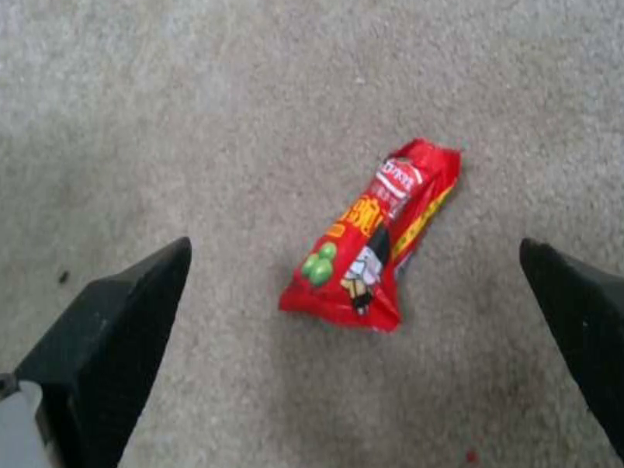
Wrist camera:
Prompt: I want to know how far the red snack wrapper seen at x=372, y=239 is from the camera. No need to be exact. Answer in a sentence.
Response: It's about 0.14 meters away.

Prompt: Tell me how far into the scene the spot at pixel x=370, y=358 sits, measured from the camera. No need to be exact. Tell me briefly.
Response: Roughly 0.15 meters.

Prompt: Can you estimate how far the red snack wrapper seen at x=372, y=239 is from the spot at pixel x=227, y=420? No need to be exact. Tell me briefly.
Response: Roughly 0.08 meters in a straight line.

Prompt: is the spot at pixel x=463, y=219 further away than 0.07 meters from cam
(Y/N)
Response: Y

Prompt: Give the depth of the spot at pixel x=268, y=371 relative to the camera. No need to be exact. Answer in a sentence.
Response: It's 0.15 meters away.

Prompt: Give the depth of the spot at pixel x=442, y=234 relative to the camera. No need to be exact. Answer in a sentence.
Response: The depth is 0.15 meters.

